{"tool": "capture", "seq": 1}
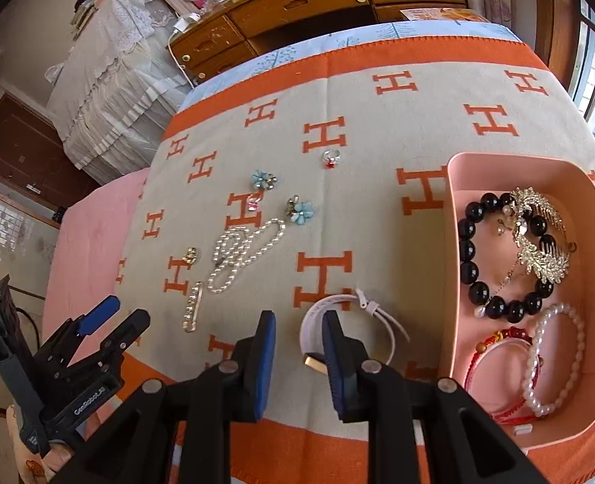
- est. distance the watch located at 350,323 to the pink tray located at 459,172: 13.0 centimeters
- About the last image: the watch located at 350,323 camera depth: 17.1 centimeters
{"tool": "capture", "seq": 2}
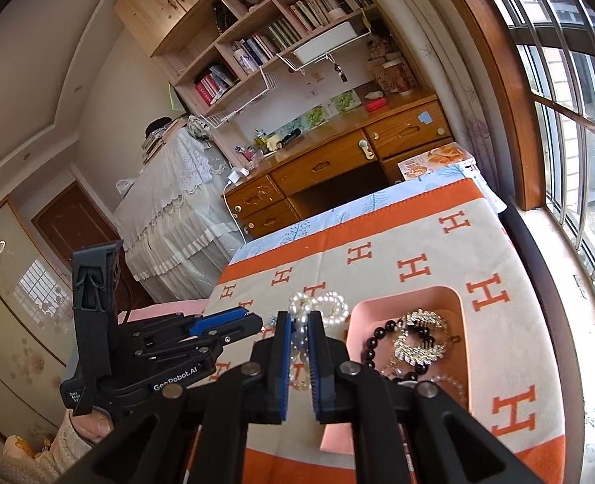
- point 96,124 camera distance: 175.8 centimeters
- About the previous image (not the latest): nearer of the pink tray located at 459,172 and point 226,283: the pink tray located at 459,172
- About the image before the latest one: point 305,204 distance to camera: 21.2 centimeters
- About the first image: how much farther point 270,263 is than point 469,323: 8.6 centimeters
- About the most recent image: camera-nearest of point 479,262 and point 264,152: point 479,262
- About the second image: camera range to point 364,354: 26.8 centimeters
